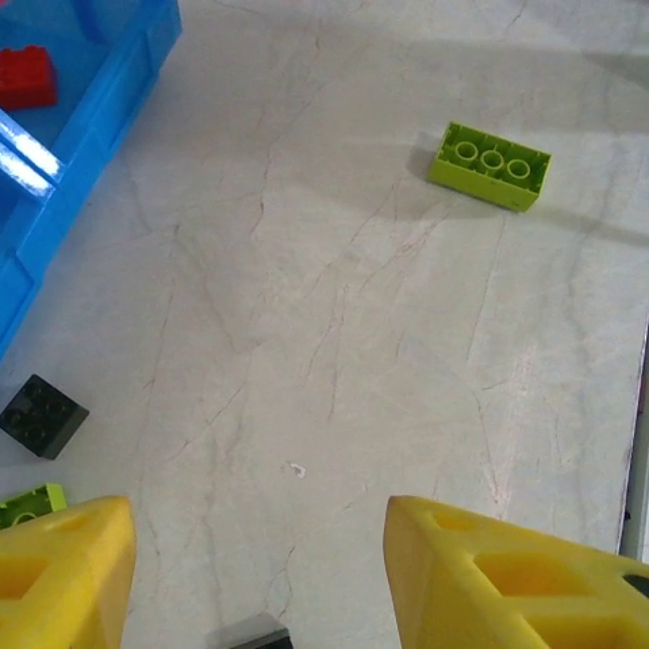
Operator: Suppose the black cube seen at 41,418 gets flicked horizontally so it leaves the picture as soon as possible. Does it go left or right?
Robot: left
Operator: To stack the black cube seen at 41,418 on top of the lime-green brick seen at 483,165, which way across the picture must the black cube seen at 41,418 be moved, left or right?
Robot: right
Operator: If the next step is backing off from the lime-green brick seen at 483,165, which way, left or right in the camera image, should the gripper head?
Robot: left
